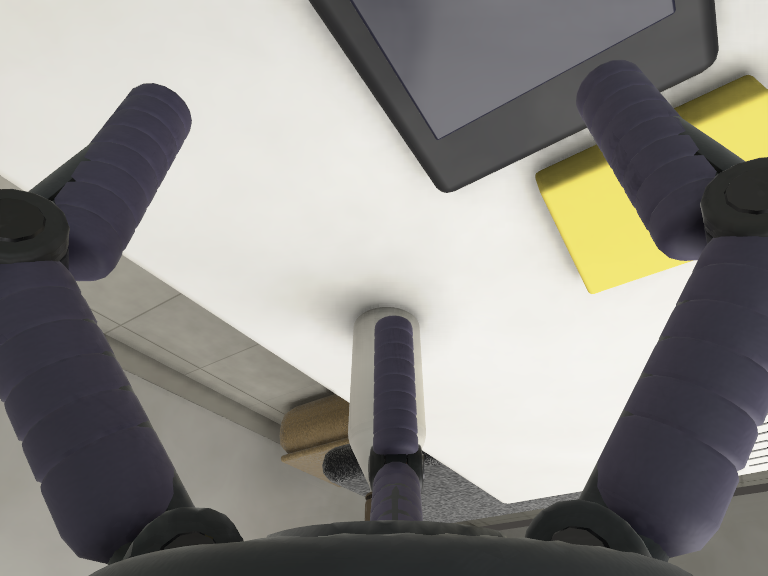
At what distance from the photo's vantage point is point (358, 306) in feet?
1.10

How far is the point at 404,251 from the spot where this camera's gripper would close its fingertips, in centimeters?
16.6

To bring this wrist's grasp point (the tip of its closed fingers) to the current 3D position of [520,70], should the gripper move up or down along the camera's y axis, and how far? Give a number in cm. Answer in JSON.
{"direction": "up", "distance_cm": 6.3}

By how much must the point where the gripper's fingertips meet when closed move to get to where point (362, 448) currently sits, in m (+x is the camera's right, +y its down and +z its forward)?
(-0.014, 0.121, 0.152)

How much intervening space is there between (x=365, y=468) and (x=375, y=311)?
106 millimetres

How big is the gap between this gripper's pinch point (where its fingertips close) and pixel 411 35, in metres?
0.09

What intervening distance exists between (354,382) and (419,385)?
1.69 inches

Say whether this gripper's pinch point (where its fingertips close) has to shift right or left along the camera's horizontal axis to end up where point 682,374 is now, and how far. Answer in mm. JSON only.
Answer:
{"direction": "right", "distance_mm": 36}

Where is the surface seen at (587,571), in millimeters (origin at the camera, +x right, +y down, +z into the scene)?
(16, 23, 38)

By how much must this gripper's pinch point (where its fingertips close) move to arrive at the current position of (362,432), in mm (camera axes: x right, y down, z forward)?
(-14, 112, 153)

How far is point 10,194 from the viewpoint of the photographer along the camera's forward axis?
0.227ft

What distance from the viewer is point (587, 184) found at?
233 millimetres

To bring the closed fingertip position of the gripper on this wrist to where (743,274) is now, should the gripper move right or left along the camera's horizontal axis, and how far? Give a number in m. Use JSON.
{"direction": "right", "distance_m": 0.045}

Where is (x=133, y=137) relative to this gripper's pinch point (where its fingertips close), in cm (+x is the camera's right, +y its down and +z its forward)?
(-4.8, -0.4, -3.9)

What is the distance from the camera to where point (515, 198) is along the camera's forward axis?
0.856 ft

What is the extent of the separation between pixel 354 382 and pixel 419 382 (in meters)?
0.04

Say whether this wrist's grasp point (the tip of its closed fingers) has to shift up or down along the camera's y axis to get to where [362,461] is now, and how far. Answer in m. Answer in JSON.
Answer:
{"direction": "down", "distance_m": 0.129}

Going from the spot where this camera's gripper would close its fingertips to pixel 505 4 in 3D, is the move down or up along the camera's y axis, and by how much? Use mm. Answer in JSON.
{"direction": "up", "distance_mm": 79}

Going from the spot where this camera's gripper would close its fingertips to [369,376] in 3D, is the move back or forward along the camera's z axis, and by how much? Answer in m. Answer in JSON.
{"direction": "forward", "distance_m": 0.173}

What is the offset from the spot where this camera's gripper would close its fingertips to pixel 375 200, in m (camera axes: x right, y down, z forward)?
(-0.005, -0.025, 0.134)
